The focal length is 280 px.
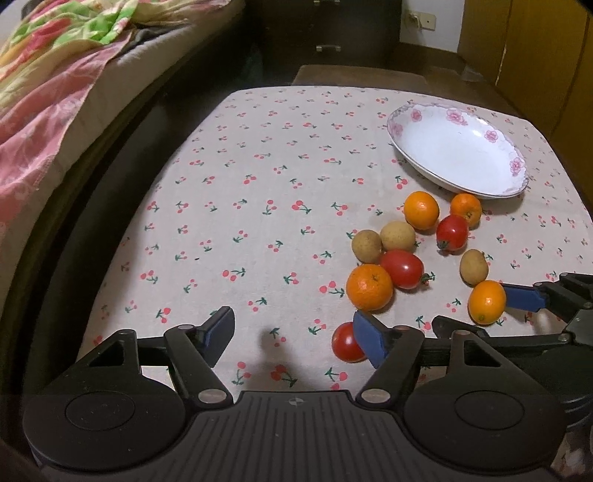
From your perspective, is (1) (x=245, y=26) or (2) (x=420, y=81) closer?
(2) (x=420, y=81)

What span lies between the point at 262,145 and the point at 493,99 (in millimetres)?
1179

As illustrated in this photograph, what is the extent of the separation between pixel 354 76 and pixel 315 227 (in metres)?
0.41

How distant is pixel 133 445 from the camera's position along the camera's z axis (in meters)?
0.04

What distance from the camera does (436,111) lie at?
1.035 feet

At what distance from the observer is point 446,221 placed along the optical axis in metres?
0.21

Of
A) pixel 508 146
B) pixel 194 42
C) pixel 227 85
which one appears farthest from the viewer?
pixel 227 85

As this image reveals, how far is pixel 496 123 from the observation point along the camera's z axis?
1.114 feet

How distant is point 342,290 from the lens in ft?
0.70

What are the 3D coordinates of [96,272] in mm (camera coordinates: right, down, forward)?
(-207, 22, 233)

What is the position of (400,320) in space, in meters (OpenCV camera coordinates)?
(0.080, 0.053, 0.197)

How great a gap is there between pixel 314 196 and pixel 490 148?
25.8cm

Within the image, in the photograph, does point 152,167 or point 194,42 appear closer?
point 152,167

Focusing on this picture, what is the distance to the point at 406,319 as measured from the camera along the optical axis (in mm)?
197

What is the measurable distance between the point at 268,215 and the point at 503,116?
18.00 inches

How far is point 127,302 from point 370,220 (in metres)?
0.24

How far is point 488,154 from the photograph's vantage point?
0.29m

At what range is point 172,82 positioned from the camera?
369mm

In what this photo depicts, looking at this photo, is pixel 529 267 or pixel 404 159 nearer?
pixel 529 267

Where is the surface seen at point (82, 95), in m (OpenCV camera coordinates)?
(-0.223, -0.162, 0.191)

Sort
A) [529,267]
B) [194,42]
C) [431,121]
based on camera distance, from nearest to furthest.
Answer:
[529,267] < [431,121] < [194,42]

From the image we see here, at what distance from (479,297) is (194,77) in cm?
57.1

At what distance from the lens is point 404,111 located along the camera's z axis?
308mm
